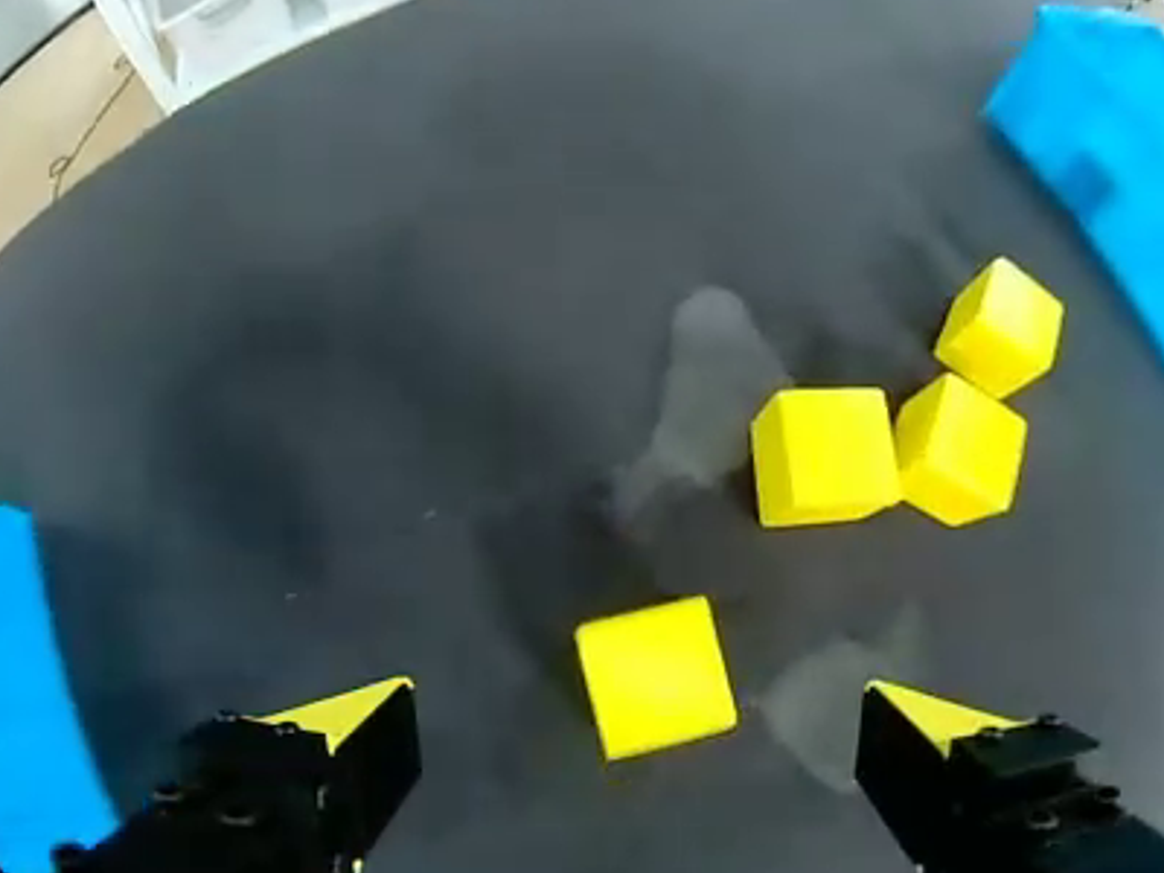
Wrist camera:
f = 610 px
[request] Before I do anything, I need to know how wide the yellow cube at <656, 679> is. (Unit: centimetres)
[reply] 3.0cm.
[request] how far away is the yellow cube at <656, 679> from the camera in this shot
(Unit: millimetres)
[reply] 128mm.
